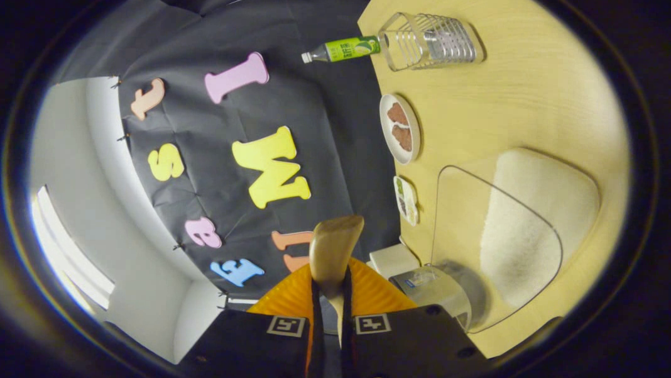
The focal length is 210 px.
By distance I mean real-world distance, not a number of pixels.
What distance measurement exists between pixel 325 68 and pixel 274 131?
0.35 meters

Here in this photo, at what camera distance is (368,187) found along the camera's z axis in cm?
84.5

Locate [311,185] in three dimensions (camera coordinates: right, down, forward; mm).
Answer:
(-100, -18, 851)

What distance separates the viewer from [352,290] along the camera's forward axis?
90 mm

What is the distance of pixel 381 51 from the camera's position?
370mm

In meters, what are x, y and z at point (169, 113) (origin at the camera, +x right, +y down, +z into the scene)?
(-0.806, -0.403, 0.654)

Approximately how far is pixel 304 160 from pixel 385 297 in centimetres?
77.0

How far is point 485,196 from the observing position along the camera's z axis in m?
0.28

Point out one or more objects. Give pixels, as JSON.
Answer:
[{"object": "table", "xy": [543, 99]}]

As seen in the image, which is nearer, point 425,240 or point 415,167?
point 415,167

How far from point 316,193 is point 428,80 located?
2.184 ft

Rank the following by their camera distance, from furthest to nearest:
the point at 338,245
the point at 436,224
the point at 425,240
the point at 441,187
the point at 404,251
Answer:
the point at 404,251 → the point at 425,240 → the point at 436,224 → the point at 441,187 → the point at 338,245

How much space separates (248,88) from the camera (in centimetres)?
65.2

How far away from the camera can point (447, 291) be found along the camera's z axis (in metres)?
0.26

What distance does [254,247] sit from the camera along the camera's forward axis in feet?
3.19

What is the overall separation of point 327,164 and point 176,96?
0.83 metres

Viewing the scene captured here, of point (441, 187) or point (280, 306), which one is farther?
point (441, 187)

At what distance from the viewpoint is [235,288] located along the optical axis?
108.0 cm
